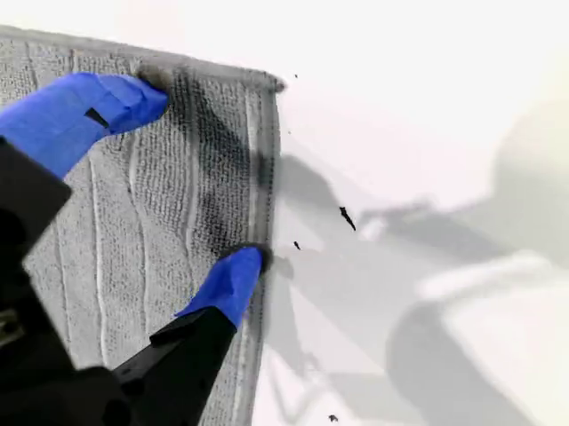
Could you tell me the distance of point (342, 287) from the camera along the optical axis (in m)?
0.148

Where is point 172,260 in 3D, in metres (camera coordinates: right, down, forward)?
(-0.052, 0.022, 0.181)

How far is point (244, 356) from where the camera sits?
0.180 m

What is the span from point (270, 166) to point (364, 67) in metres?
0.046

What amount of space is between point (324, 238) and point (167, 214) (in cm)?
7.0

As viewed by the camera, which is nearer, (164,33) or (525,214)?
(525,214)

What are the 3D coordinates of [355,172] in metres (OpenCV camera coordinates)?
(0.022, -0.013, 0.132)

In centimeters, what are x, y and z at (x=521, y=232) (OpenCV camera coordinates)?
(6.7, 0.6, 11.6)

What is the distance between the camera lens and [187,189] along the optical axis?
165mm

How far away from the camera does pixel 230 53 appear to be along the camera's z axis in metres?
0.138

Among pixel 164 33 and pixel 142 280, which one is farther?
pixel 142 280

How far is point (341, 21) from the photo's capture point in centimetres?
12.0

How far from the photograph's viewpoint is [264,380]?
17.9 centimetres

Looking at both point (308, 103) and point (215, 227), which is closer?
point (308, 103)

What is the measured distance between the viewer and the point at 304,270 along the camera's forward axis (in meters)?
0.153

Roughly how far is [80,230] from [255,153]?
11.2cm

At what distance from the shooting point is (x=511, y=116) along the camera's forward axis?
0.355ft

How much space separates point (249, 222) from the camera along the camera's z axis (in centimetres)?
15.6

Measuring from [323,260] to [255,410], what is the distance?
88mm

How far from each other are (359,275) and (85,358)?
7.07 inches

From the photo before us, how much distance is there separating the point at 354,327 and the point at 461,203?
2.41 inches

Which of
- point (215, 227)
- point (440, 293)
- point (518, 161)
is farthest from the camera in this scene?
point (215, 227)

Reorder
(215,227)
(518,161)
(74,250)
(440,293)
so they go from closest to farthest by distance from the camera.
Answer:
(518,161) < (440,293) < (215,227) < (74,250)
